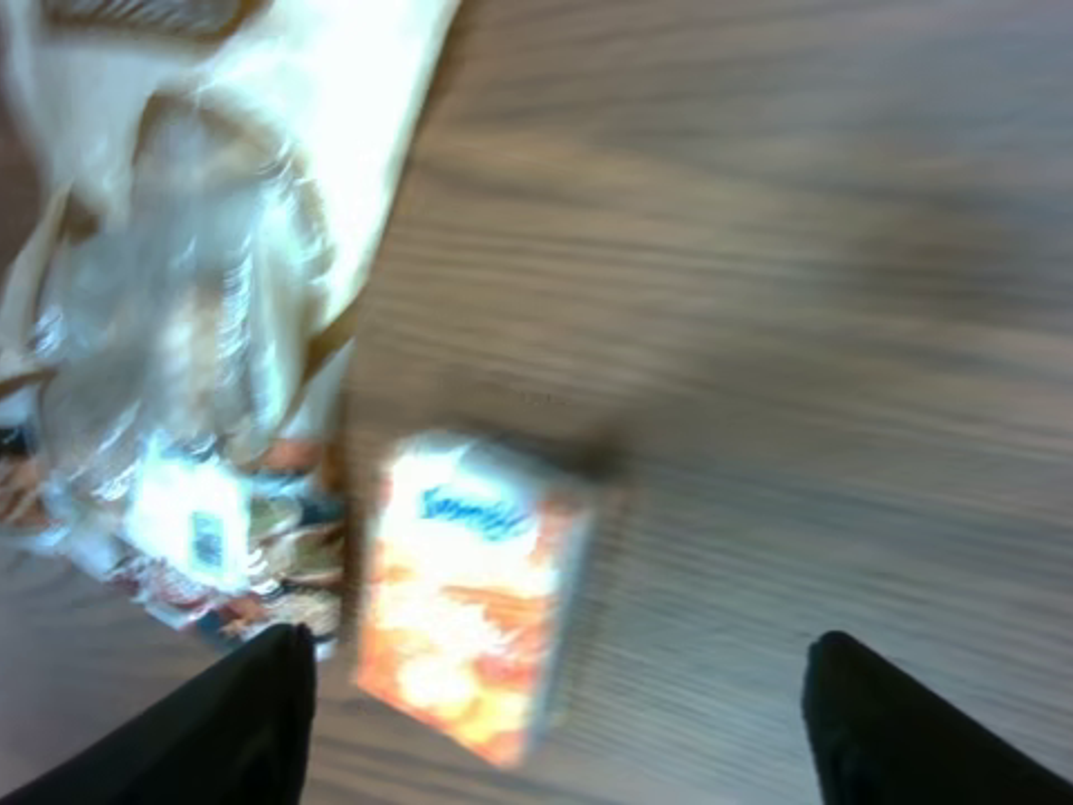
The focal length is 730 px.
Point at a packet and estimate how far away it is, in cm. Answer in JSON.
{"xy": [479, 533], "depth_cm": 17.0}
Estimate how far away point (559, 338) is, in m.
0.180
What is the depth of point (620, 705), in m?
0.195
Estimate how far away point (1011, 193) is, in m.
0.136
